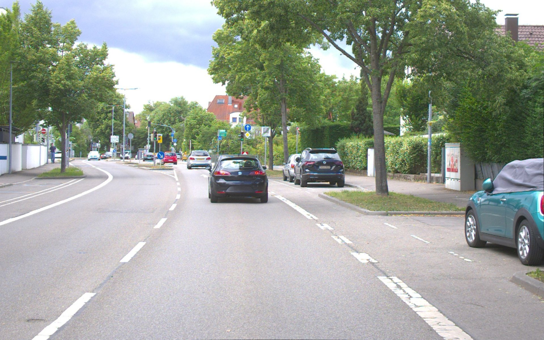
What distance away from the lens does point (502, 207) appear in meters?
14.1

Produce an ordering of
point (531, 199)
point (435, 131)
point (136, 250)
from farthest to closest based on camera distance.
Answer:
point (435, 131) → point (136, 250) → point (531, 199)

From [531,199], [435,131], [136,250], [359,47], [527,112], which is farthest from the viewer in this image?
[435,131]

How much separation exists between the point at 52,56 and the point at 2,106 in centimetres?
977

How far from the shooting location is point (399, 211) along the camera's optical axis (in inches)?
911

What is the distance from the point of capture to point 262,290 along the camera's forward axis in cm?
1071

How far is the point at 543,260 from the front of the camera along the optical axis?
1268cm

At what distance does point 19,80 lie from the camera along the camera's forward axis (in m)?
52.3

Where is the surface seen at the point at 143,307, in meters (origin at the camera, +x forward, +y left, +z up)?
(9.66, 1.26, -1.39)

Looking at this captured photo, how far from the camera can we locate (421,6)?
84.4 ft

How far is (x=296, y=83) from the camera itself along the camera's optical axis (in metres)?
51.9

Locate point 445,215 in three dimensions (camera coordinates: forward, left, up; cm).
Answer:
(2287, -413, -115)

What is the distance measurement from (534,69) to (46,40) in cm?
3378

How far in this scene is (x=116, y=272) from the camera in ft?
41.0

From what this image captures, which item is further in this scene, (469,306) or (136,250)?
(136,250)

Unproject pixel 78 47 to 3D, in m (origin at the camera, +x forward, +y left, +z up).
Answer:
(54.17, 10.67, 6.59)

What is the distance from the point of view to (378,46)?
101 ft

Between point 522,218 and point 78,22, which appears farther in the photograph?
point 78,22

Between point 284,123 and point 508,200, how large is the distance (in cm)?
4805

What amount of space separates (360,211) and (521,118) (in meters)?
6.35

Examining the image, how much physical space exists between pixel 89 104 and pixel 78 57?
2.60m

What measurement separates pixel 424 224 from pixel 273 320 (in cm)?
1194

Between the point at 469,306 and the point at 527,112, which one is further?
the point at 527,112
